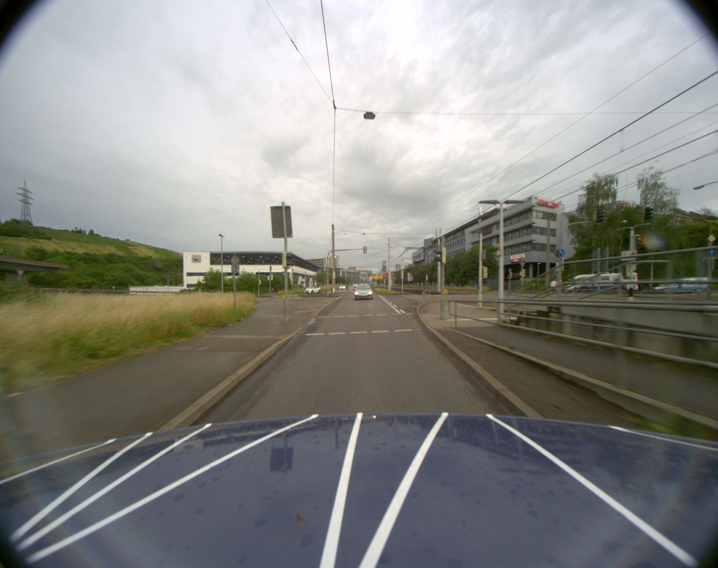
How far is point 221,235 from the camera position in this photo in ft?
109

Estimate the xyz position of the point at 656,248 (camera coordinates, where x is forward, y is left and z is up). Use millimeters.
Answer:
(36016, -42238, 5467)

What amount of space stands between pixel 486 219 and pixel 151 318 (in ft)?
265

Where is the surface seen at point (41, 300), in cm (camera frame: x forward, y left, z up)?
(1352, 1713, -75)

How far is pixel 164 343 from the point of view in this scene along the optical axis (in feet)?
20.3

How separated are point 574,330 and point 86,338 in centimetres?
1003

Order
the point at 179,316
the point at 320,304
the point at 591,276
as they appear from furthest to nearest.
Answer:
1. the point at 591,276
2. the point at 320,304
3. the point at 179,316

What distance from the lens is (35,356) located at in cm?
436

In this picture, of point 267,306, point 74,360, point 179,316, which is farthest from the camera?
point 267,306

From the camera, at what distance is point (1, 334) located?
5026mm

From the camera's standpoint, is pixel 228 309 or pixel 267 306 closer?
pixel 228 309

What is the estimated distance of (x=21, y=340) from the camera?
496 centimetres

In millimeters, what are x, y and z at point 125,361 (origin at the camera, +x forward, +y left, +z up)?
(4991, 4657, -1469)

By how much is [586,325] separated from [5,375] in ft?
32.5

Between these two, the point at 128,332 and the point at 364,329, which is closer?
the point at 128,332

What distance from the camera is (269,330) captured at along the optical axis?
9.04 meters

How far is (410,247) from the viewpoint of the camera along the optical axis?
1653 inches

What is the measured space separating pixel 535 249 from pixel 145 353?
65038 mm

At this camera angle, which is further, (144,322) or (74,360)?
(144,322)

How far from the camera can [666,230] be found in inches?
1431

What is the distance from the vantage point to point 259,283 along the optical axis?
4929cm

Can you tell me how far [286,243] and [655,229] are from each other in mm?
60673

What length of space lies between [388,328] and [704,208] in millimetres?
69324
